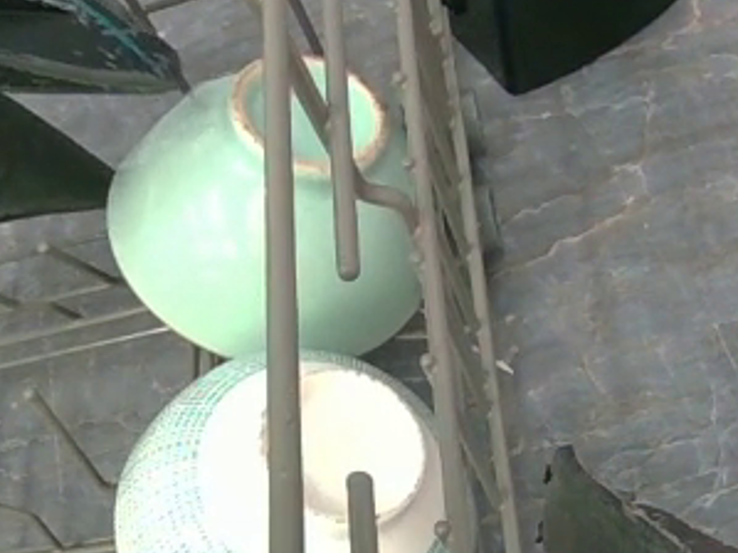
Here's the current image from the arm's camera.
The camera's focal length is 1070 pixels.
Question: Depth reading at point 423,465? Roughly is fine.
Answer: 293 mm

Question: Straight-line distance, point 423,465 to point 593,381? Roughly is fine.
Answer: 128 mm

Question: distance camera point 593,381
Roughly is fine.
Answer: 401 mm

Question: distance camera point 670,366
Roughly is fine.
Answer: 397 mm

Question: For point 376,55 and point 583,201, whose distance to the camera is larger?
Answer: point 376,55

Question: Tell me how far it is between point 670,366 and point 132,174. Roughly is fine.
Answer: 204 mm

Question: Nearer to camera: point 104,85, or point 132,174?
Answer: point 104,85

